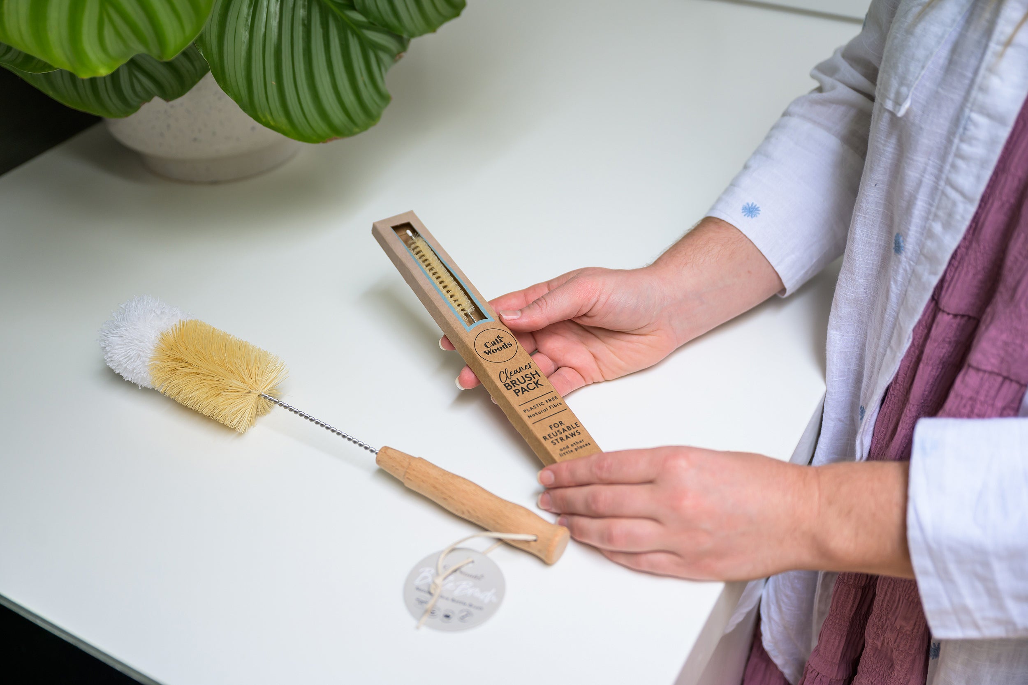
Measured from the camera, the farther of the round hang tag @ <457, 591> and the green striped leaf @ <123, 84> is the green striped leaf.
Looking through the camera, the string loop on tag @ <459, 565> is about 70 cm away.
From the viewpoint of this photo, the speckled ceramic pot is 97 cm away.
Of the spot at pixel <976, 276> and the spot at pixel <308, 422>, the one with the larger depth is the spot at pixel <308, 422>.
The spot at pixel <522, 31> appears at a camera distance of 123 cm.
The camera sees the spot at pixel <807, 358> at a depth of 83 cm.
From the string loop on tag @ <459, 565> to the spot at pixel <522, 31> it is 70 cm.
